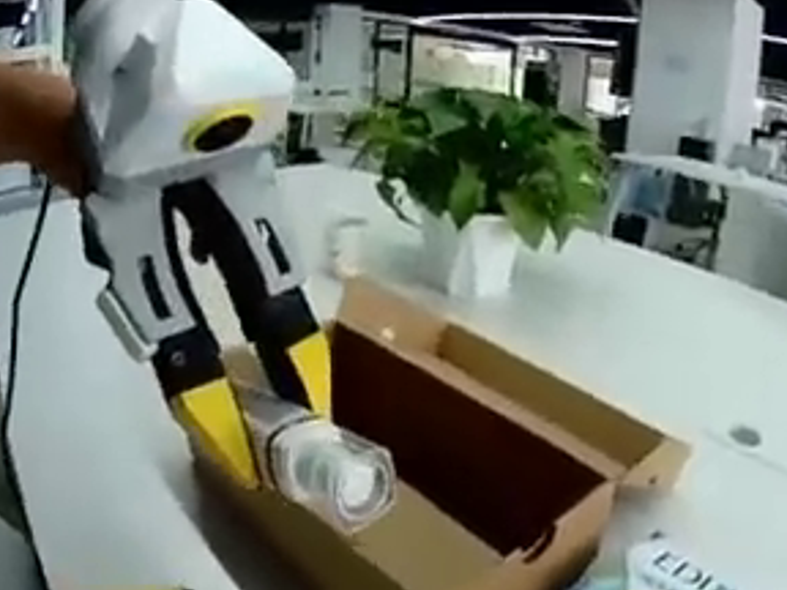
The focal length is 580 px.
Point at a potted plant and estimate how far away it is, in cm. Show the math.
Location: (498, 173)
Edges: (440, 92), (538, 247)
Size in the image = sqrt((538 - 440)^2 + (247 - 92)^2) = 183 px
Actual size: about 24.4 cm
Distance from the camera = focal length * actual size / size in the image = 580 * 24.4 / 183 = 77.3 cm
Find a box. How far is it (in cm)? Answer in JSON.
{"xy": [512, 460], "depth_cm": 38.3}
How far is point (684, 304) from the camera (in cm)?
87.8
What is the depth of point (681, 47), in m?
4.656
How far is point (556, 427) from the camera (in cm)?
51.0
